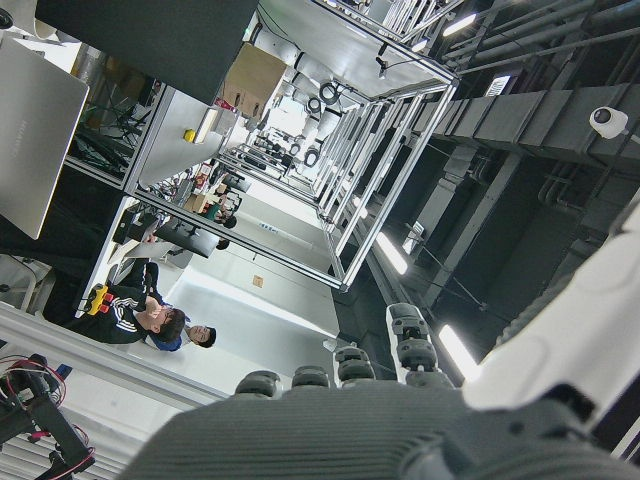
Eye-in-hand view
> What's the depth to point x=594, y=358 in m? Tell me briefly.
It's roughly 0.169 m from the lens.
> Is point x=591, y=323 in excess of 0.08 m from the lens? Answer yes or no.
Yes
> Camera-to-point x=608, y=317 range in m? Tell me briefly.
I'd say 0.172 m.
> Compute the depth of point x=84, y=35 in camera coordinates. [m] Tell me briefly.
I'd estimate 0.739 m.
